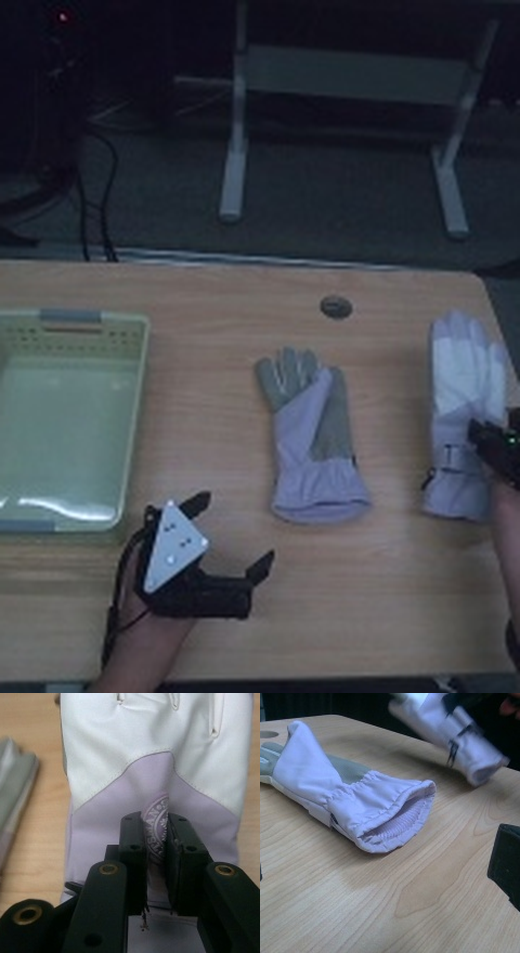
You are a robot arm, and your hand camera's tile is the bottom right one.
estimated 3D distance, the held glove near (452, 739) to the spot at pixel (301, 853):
24 cm.
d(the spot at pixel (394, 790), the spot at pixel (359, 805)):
3 cm.
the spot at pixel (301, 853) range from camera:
18 cm.
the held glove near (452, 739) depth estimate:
31 cm.
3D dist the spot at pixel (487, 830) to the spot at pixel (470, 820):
2 cm.
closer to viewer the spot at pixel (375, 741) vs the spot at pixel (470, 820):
The spot at pixel (470, 820).
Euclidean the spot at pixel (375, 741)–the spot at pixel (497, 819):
28 cm.
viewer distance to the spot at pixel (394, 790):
20 cm.
